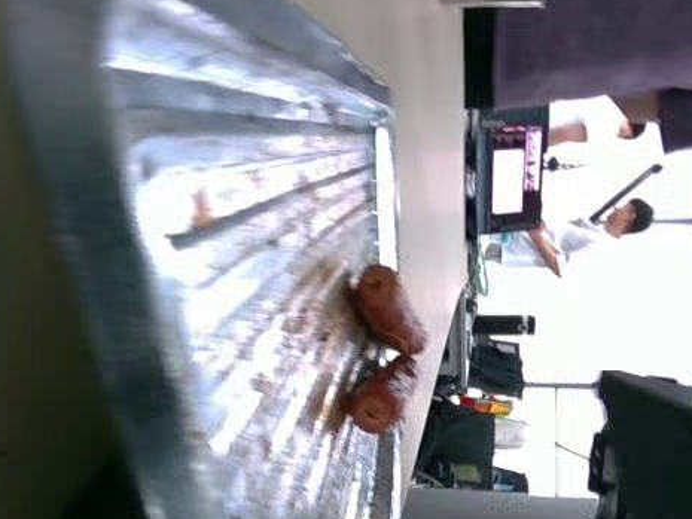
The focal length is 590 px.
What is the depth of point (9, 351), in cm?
6.6
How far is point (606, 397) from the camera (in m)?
0.10
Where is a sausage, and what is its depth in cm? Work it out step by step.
Position in the image: (380, 399)
Edge pixels: (370, 377), (403, 410)
Span in pixels = √((403 - 370)² + (410 - 377)²) = 47 px
Physical span ≈ 1.5 cm
Distance = focal length × physical span / span in pixels = 590 × 1.5 / 47 = 18.8 cm
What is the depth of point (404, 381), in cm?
20.0
